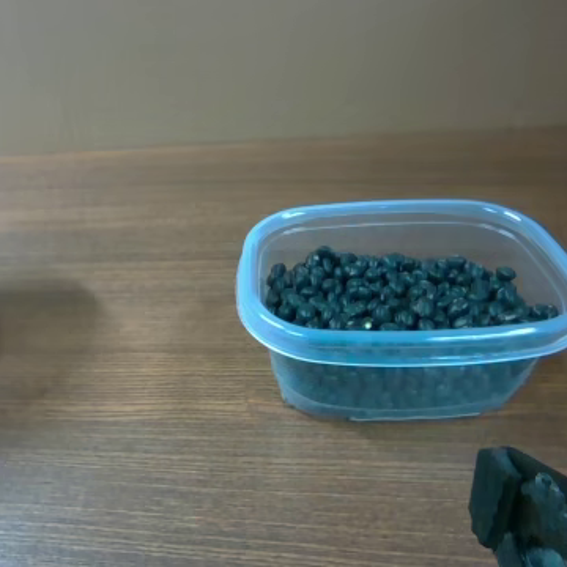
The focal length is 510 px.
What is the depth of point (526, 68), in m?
0.52
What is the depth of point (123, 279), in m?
0.38
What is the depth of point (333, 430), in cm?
26.5
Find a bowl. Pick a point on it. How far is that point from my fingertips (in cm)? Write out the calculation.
Where the fingertips would meet: pixel (239, 470), depth ~ 9.5 cm
Bowl: pixel (356, 375), depth ~ 23.3 cm
Ahead = object depth - fingertip depth = 23.3 - 9.5 = 13.8 cm
Right of the fingertips ~ 5.3 cm
Down from the fingertips ~ 0.8 cm
Straight-line distance = sqrt(ahead**2 + right**2 + down**2) = sqrt(13.8**2 + 5.3**2 + 0.8**2) = 14.8 cm
